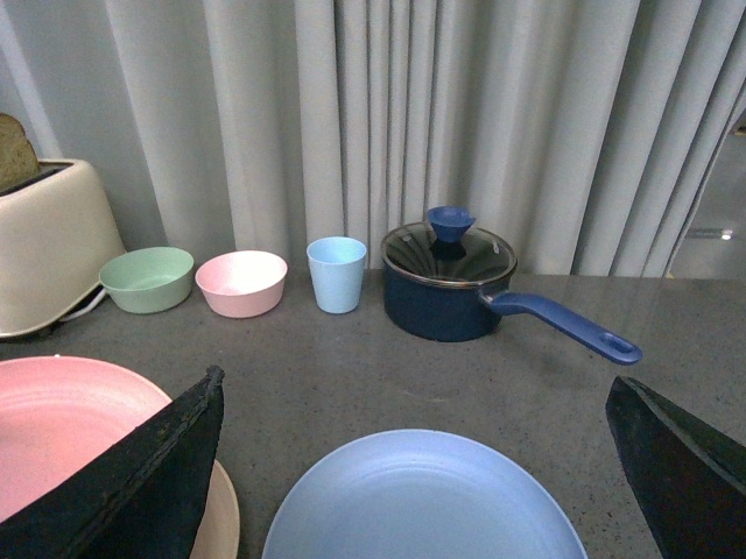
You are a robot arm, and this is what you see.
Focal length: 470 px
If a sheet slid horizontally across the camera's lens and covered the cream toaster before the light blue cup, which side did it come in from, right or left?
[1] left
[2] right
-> [1]
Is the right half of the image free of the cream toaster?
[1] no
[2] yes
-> [2]
